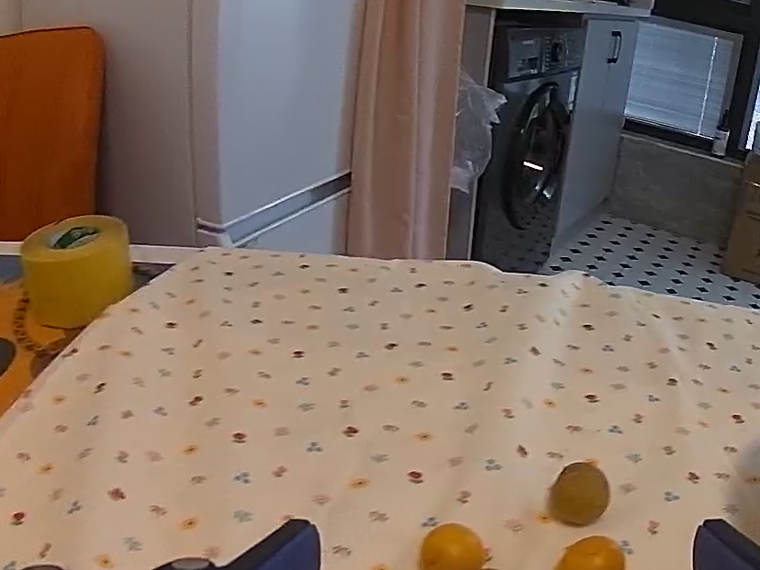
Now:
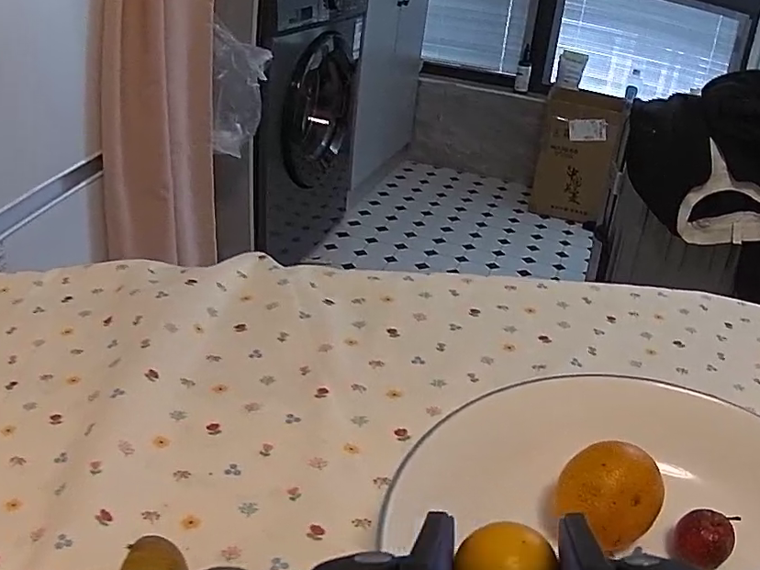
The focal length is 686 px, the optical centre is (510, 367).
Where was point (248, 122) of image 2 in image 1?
[478, 160]
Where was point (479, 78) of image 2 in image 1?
[678, 139]
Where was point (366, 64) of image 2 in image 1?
[578, 117]
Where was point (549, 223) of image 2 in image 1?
[739, 286]
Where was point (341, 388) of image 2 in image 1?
[685, 381]
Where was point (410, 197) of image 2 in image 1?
[609, 249]
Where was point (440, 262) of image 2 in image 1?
hidden
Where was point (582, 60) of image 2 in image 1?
out of view
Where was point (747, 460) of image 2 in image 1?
out of view
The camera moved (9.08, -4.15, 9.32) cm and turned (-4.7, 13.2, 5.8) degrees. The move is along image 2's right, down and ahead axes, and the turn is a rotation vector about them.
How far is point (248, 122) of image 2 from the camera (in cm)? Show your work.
Match in image 1: (478, 160)
Lens distortion: too large to triangulate
Depth by eye ≈ 129.2 cm
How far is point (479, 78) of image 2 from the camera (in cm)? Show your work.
Match in image 1: (678, 139)
Lens distortion: too large to triangulate
Depth by eye ≈ 255.0 cm
